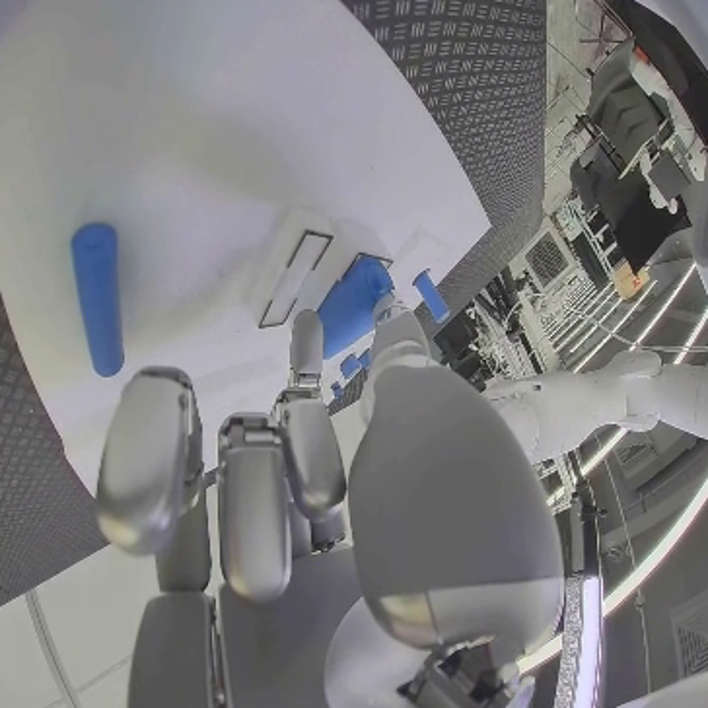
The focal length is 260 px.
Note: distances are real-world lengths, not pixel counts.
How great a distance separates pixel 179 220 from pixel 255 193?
0.096ft

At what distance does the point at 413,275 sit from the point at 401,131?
0.146m

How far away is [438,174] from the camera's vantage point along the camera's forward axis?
153 millimetres

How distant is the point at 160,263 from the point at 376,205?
111 mm

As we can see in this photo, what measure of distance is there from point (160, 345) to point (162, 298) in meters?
0.027

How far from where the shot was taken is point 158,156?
0.057 m

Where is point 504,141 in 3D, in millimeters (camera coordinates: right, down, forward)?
(115, -137, 163)

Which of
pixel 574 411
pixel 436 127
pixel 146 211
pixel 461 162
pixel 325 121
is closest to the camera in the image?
pixel 146 211

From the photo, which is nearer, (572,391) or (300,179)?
(300,179)

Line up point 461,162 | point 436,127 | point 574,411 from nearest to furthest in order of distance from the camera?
point 436,127 < point 461,162 < point 574,411

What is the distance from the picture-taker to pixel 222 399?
197 millimetres

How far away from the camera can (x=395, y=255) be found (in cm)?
20.0

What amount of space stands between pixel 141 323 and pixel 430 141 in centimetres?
16.1

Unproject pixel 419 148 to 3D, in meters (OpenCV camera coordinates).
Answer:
(0.035, -0.090, 0.126)

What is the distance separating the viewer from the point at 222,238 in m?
0.096

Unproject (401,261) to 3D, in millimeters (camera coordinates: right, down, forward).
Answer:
(39, -62, 213)

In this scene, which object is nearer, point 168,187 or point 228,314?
point 168,187

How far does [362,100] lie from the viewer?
0.087m

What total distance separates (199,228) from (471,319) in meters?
1.983

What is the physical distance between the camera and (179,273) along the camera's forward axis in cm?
9.2

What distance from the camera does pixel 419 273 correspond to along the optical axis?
0.822ft

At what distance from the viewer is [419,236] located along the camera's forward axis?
200 millimetres

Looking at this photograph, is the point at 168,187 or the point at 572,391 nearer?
the point at 168,187
